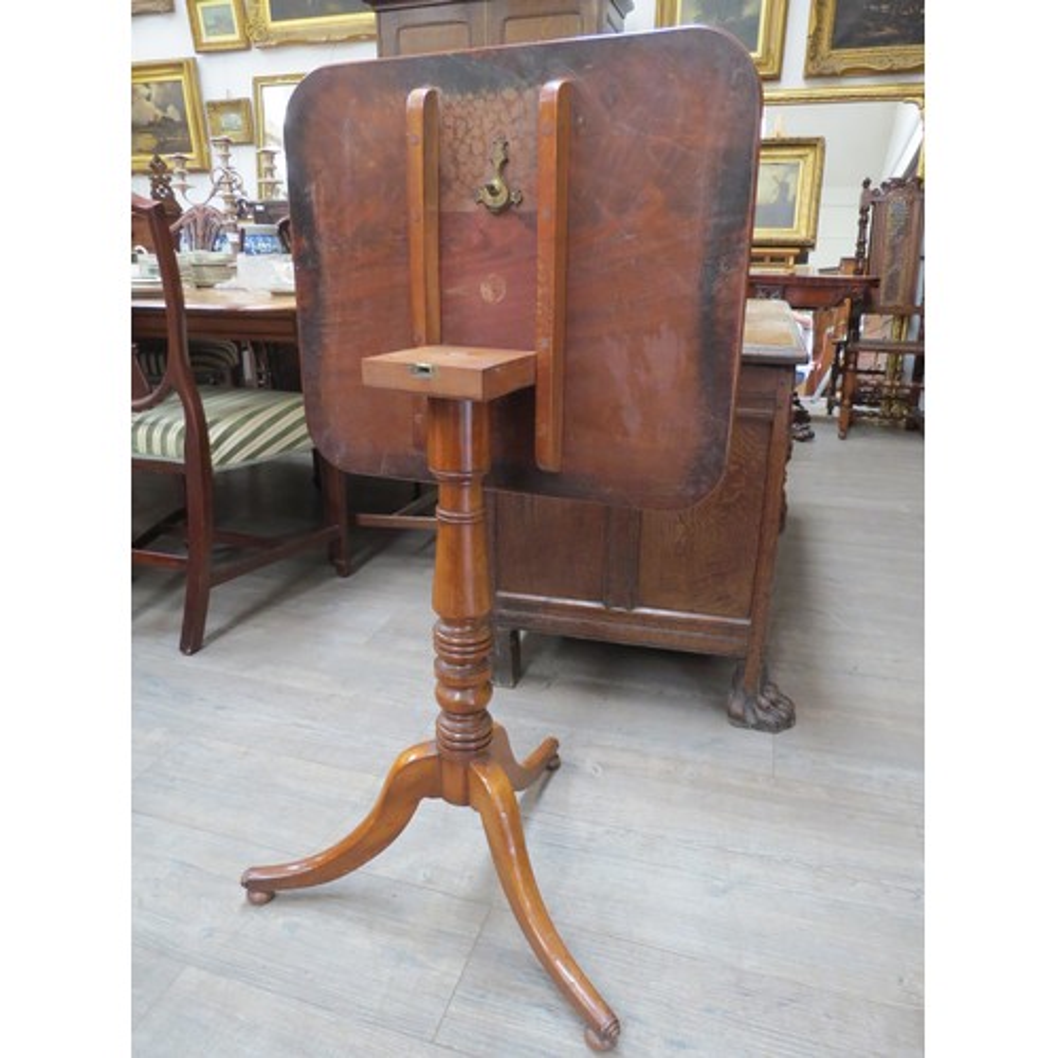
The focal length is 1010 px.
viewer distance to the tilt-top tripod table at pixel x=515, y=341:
114 centimetres
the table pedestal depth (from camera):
128 centimetres
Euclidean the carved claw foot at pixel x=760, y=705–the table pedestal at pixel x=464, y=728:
63 centimetres
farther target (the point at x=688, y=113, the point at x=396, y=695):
The point at x=396, y=695
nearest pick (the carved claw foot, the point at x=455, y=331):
The point at x=455, y=331
